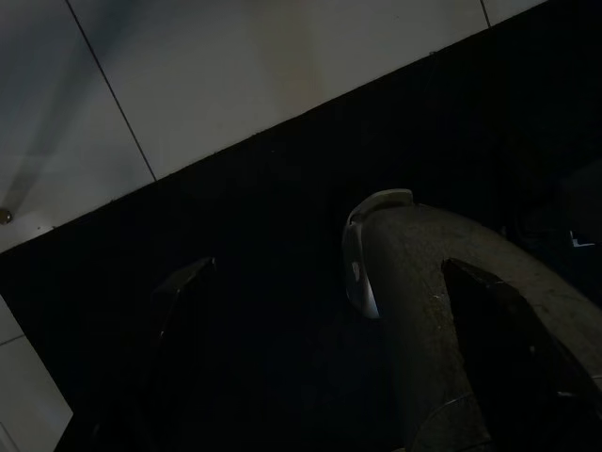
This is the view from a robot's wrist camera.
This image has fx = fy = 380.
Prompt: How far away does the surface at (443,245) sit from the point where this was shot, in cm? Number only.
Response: 17.1

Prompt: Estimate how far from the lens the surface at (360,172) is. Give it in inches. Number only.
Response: 19.7

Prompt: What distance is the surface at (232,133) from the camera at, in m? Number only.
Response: 0.498

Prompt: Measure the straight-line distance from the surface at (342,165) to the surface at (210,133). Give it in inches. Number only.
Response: 7.2

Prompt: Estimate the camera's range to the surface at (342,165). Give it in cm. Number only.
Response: 50.0

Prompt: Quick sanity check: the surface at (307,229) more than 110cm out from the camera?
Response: no

